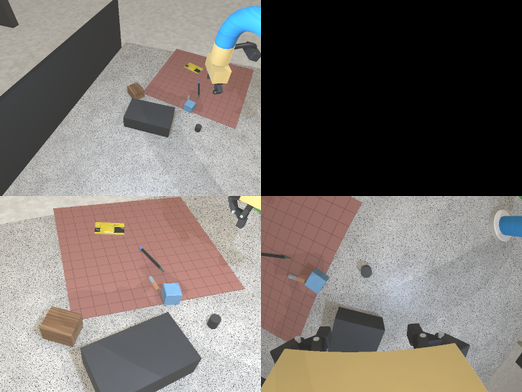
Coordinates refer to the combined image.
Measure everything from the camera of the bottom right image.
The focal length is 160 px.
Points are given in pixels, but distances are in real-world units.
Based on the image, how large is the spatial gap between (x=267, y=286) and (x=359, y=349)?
0.930ft

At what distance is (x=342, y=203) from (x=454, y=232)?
268mm

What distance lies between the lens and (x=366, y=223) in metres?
0.319

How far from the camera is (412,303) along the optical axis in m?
0.403

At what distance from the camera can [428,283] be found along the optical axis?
39.1 centimetres

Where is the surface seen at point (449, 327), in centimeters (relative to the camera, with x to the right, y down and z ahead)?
(17.3, 9.8, 45.1)

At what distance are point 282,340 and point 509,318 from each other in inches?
30.29

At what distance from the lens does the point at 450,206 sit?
0.332 metres

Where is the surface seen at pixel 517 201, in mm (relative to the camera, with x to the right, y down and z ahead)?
(421, -279, 351)

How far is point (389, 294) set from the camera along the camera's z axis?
385 millimetres

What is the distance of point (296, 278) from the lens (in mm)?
323

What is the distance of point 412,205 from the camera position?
32.0 cm

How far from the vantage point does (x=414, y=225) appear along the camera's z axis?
33.7 cm
